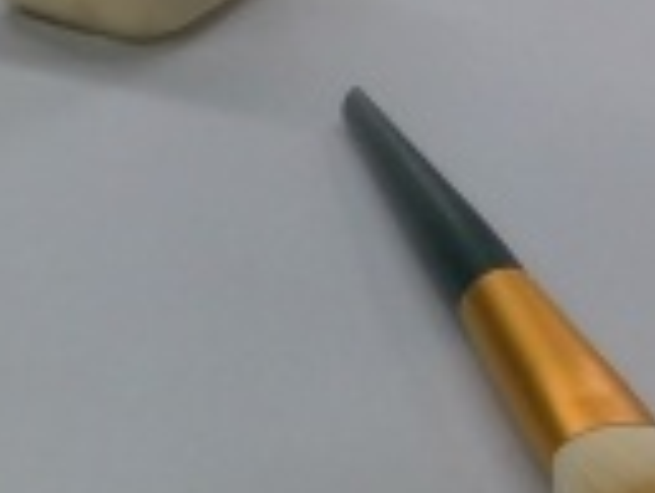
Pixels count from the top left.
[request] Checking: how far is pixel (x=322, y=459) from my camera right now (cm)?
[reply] 21.0 centimeters
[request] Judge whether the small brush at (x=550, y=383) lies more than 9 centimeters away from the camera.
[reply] yep
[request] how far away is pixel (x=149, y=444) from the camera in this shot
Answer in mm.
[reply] 212 millimeters
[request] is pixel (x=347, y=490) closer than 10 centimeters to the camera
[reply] nope
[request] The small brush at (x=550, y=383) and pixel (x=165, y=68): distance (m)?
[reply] 0.176 meters
